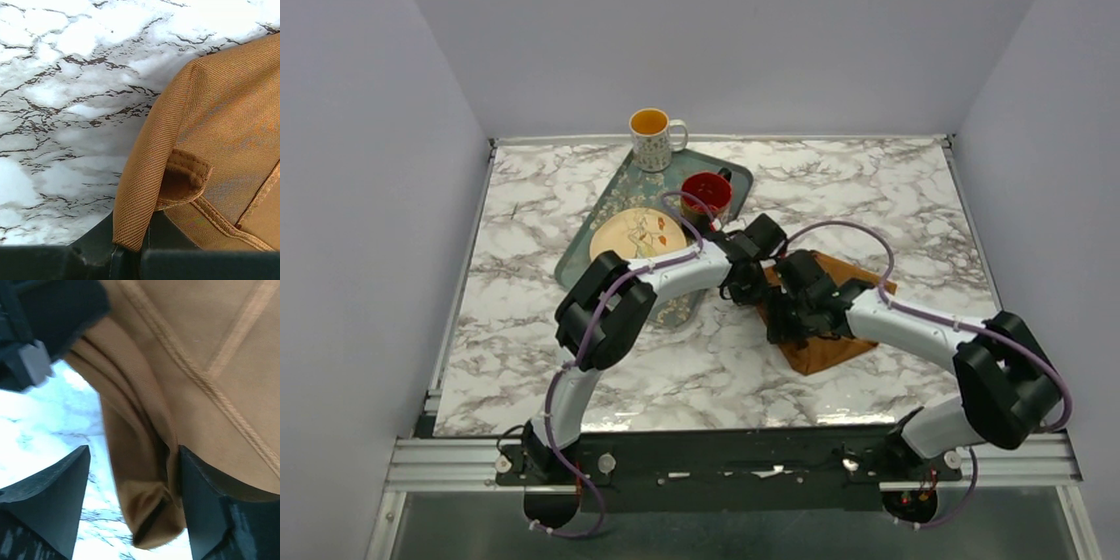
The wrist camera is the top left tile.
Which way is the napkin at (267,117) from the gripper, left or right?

right

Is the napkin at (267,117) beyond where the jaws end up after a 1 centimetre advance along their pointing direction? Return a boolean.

true

